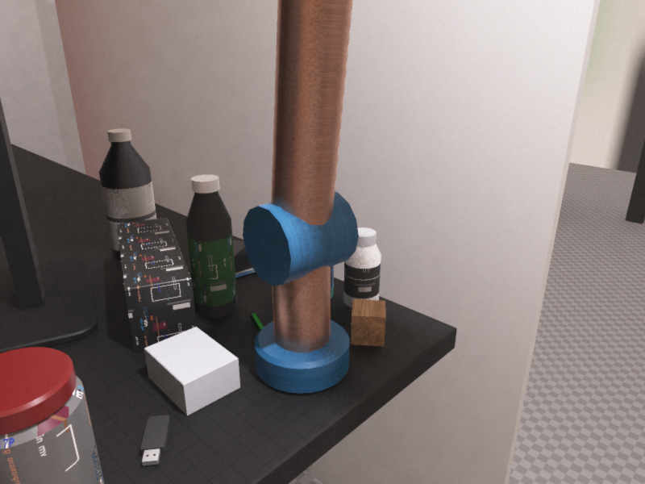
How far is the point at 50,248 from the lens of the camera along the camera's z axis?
792 millimetres

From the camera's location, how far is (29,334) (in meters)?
0.55

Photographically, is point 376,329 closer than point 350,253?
No

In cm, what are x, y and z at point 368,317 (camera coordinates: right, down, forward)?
(4.8, 7.9, 53.7)

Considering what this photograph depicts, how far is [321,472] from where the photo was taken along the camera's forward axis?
128.8 cm

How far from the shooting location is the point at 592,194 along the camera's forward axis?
359.2 cm

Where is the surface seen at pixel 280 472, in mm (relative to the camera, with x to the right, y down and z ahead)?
(-34, 182, 404)

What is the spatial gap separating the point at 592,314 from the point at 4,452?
221.3 centimetres

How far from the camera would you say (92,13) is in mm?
1440

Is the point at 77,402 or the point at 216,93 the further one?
the point at 216,93

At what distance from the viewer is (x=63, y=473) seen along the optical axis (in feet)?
0.98

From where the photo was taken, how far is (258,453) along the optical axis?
40.9 cm

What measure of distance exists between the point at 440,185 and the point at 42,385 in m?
0.65

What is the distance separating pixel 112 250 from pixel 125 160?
0.464 feet

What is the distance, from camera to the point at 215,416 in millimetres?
449

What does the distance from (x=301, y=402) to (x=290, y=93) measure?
0.27m

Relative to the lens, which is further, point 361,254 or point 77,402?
point 361,254
